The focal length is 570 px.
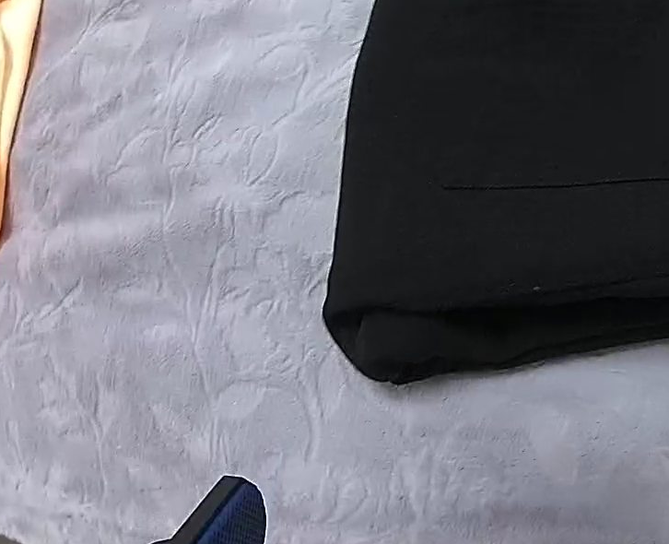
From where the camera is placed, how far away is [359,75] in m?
0.23

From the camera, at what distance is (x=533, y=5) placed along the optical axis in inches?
8.29

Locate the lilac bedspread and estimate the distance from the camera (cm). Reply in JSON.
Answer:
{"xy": [198, 12], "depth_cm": 32.3}

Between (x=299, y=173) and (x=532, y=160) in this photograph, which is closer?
(x=532, y=160)

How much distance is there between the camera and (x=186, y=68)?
0.32 meters

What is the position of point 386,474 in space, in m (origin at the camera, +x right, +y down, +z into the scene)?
(0.021, 0.090, 0.241)

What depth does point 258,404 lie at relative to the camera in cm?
26.6

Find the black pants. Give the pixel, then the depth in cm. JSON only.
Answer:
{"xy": [660, 132], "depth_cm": 18.2}

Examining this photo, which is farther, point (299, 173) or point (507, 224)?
point (299, 173)

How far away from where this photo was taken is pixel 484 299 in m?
0.19

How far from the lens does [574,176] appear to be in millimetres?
188

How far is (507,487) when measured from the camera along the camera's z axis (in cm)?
22.4

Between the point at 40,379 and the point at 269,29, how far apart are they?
0.785 ft

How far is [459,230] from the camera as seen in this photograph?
19.8 cm

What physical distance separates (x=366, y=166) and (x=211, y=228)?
10.4 centimetres

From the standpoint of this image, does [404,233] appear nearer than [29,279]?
Yes

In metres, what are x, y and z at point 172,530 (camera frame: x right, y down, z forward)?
(-0.092, 0.129, 0.268)

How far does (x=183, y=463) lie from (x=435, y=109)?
20.5cm

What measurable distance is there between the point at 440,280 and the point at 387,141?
60mm
